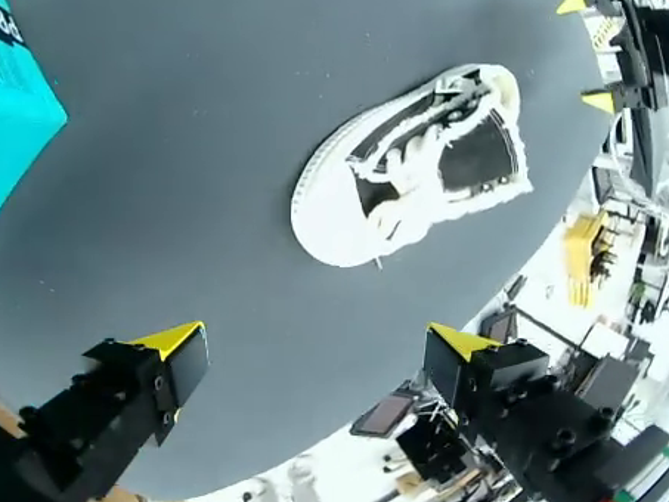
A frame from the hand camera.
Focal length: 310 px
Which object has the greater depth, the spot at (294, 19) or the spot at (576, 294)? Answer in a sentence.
I'd go with the spot at (576, 294).
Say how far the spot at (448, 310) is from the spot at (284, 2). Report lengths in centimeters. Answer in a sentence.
It comes to 38.0 centimetres.
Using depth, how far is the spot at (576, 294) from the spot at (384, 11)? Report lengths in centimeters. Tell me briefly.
Approximately 288.0 centimetres.
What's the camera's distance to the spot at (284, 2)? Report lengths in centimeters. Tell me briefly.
Depth: 19.3 centimetres.
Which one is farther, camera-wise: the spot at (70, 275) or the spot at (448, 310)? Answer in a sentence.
The spot at (448, 310) lies farther out.
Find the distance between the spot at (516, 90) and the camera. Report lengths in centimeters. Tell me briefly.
Roughly 24.2 centimetres.
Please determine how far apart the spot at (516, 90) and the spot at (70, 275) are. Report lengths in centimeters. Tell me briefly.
About 45.5 centimetres, straight-line.
